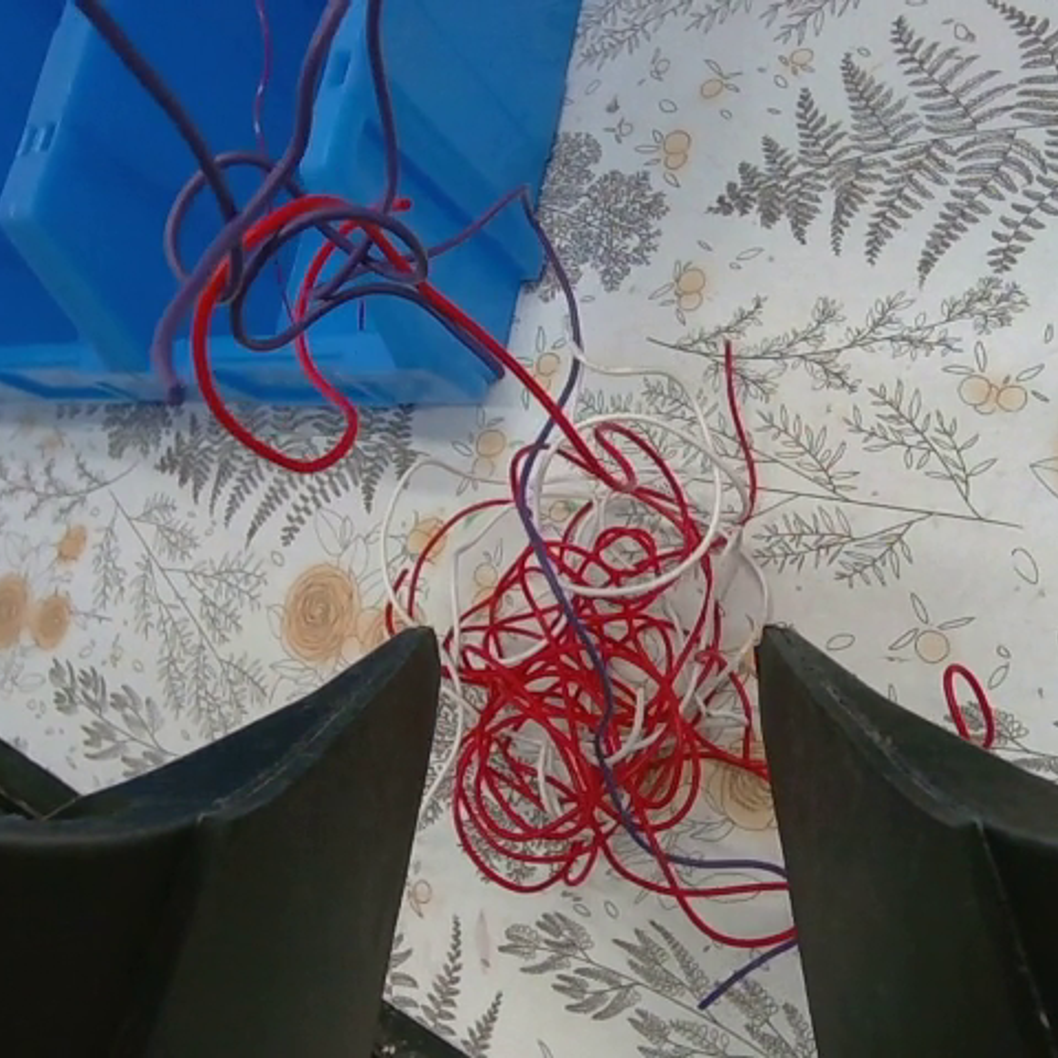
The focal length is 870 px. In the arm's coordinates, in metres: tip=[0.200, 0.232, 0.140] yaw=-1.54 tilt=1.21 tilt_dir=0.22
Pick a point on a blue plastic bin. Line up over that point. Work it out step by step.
Blue plastic bin: pixel (34, 208)
Spot straight below the gripper: (790, 711)
Error right in the image ≈ -0.224 m
Error up in the image ≈ 0.169 m
Image right, in the arm's axes = (cos(yaw), sin(yaw)) = (cos(-1.54), sin(-1.54)) = (0.031, -1.000)
Image up, in the arm's axes = (-sin(yaw), cos(yaw)) = (1.000, 0.031)
Move = error right × image right + error up × image up = -0.224 × (0.031, -1.000) + 0.169 × (1.000, 0.031) = (0.162, 0.229) m
New position = tip + move = (0.200, 0.232) + (0.162, 0.229) = (0.362, 0.461) m
Length of the move = √(0.162² + 0.229²) = 0.281 m
Lined up already (within 0.02 m)? 0.281 ≥ 0.02, so no
